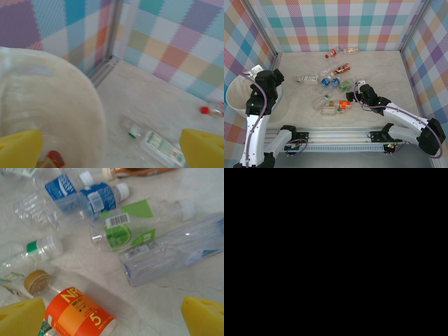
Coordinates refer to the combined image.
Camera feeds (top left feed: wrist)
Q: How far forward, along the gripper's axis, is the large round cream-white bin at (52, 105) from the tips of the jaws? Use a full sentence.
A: The forward offset of the large round cream-white bin at (52, 105) from the gripper's fingertips along the approach axis is 197 millimetres.
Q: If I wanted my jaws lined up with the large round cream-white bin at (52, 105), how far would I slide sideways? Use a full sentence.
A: The left/right gap between the gripper fingers and the large round cream-white bin at (52, 105) measures 133 millimetres to the left.
